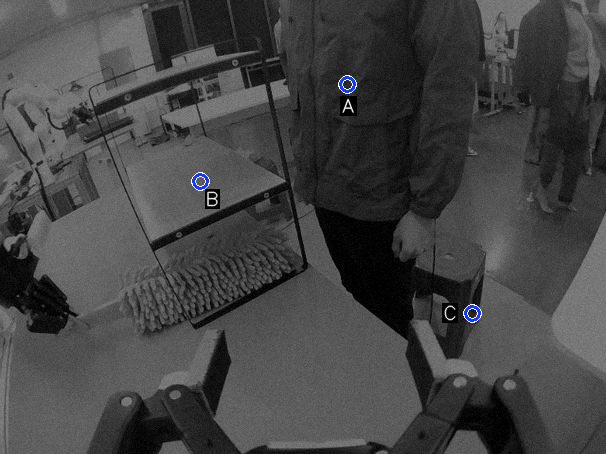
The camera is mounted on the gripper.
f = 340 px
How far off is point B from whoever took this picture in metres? 0.526 m.
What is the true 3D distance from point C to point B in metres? 1.152 m.
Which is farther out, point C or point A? Point C.
